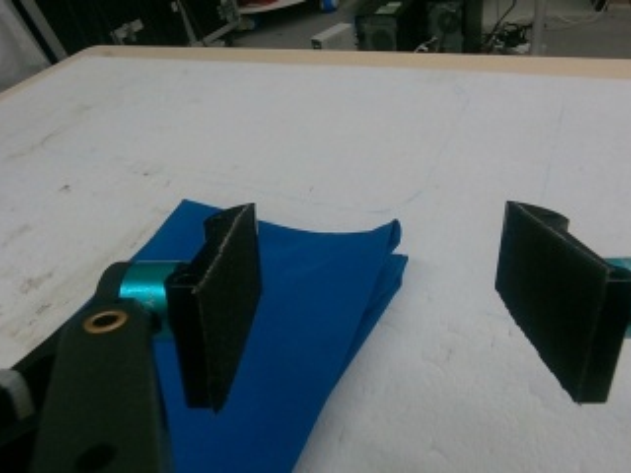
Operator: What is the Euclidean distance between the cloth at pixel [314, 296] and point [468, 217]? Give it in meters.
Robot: I'd say 0.105 meters.
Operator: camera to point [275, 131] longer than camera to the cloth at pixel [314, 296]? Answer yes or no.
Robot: Yes
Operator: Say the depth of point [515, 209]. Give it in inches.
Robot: Close to 3.7 inches.
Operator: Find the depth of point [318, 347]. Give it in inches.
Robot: About 8.0 inches.
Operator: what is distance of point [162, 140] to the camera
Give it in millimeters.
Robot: I'd say 406 millimeters.
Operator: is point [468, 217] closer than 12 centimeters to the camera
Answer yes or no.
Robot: No
